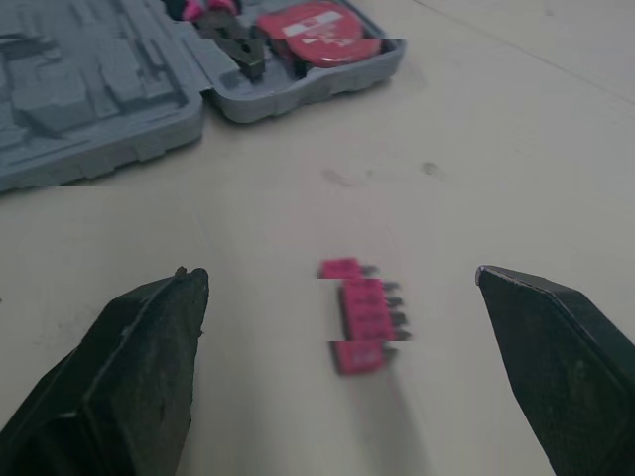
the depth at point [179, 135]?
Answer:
196 millimeters
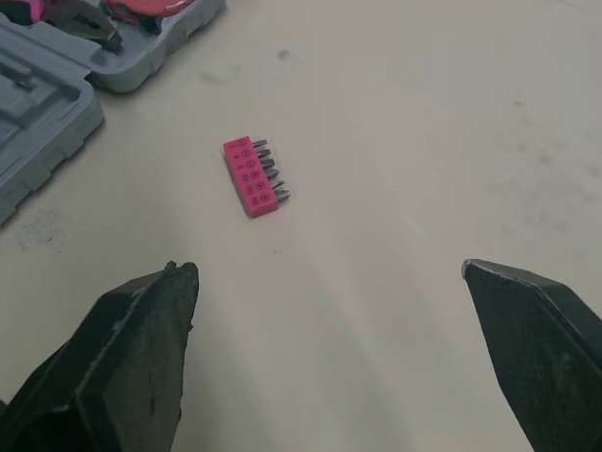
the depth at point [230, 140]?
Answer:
234 millimeters
